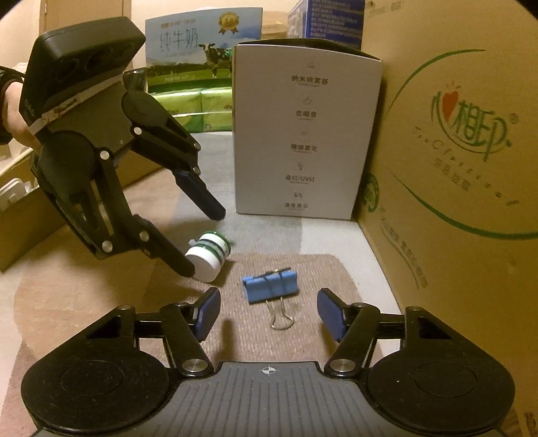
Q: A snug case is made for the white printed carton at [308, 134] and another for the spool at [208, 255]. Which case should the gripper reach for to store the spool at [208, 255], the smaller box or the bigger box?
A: the smaller box
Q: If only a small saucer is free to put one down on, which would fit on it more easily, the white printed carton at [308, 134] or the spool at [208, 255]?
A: the spool
